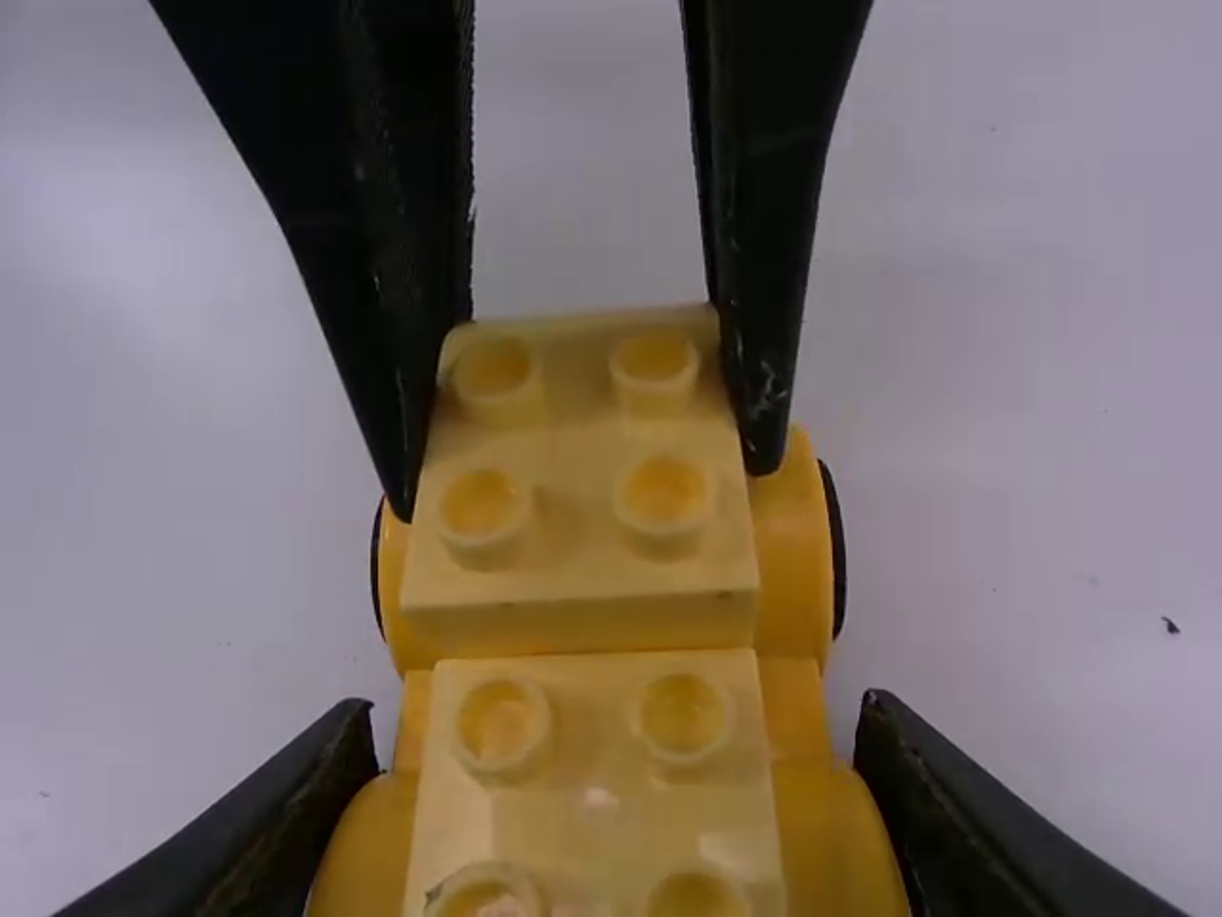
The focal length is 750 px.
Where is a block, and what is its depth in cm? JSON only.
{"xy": [596, 784], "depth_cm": 6.4}
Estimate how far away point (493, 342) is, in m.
0.083
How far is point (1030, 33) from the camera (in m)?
0.212
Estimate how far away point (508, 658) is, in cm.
7.3
